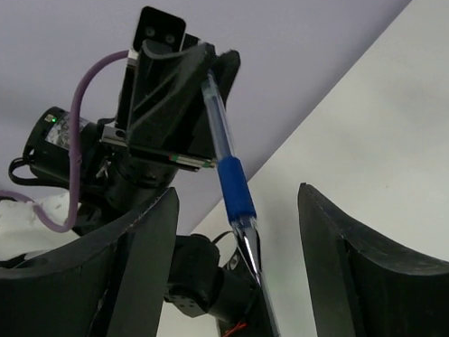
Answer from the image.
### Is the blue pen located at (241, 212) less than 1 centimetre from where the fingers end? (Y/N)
N

